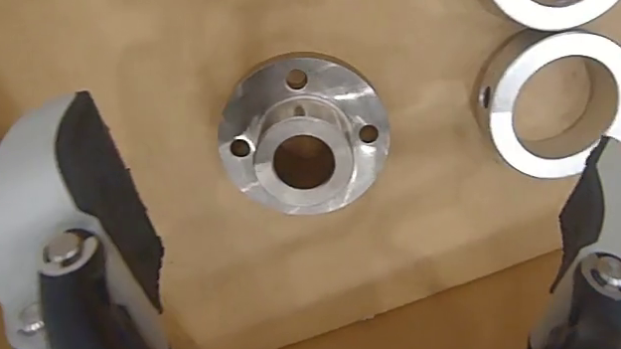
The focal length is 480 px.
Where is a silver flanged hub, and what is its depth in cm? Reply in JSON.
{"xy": [305, 134], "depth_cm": 15.8}
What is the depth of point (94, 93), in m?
0.153
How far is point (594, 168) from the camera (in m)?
0.109
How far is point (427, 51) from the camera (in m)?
0.154
